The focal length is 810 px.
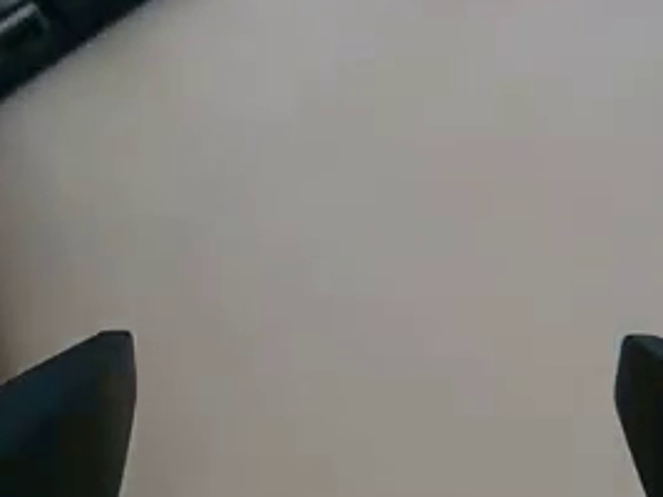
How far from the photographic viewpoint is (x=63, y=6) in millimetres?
595

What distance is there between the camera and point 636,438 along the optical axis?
10.4cm

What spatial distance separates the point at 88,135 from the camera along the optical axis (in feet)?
1.668

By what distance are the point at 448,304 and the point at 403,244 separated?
0.040m

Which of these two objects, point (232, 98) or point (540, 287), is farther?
point (232, 98)

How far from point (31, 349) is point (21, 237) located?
9.5 centimetres

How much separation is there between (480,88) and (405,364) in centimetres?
15.5

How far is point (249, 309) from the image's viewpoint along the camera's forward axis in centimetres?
35.4

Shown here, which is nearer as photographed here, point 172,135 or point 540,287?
point 540,287

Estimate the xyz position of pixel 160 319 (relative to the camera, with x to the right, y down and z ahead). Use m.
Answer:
(-0.080, 0.033, 0.372)

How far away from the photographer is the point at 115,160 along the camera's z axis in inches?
18.84

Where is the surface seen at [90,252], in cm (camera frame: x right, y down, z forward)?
(-12.9, 0.2, 42.7)

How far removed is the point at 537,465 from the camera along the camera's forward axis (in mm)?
259

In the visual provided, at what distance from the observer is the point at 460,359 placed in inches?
11.64

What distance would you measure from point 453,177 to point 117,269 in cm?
17.5

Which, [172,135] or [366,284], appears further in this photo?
[172,135]

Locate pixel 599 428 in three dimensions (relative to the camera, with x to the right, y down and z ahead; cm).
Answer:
(8.4, 5.7, 25.9)

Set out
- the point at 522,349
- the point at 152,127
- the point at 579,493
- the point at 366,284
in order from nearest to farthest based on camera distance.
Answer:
the point at 579,493 < the point at 522,349 < the point at 366,284 < the point at 152,127

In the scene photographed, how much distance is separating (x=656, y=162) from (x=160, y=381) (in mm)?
223

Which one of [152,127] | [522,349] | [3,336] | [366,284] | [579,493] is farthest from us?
[152,127]

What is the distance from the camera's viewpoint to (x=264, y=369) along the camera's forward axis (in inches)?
12.94

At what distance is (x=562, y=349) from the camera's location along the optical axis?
0.928 ft

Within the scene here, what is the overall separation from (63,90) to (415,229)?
333 millimetres
